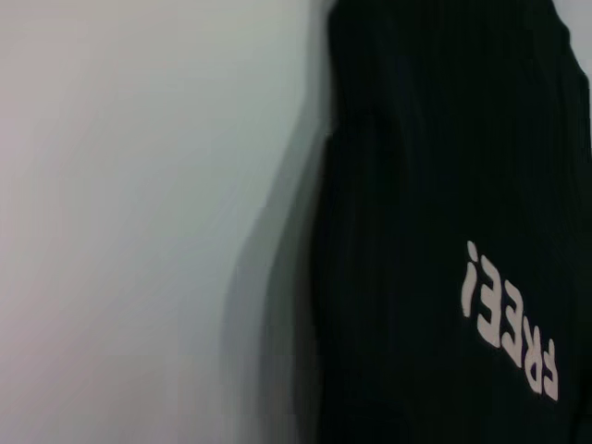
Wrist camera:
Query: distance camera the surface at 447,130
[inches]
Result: 13.8in.
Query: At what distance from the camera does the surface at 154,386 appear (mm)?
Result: 154mm.
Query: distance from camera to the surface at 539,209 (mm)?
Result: 484mm.
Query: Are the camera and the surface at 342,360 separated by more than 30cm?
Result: No.
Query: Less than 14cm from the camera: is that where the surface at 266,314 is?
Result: No.
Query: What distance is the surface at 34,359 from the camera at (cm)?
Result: 13.0cm.
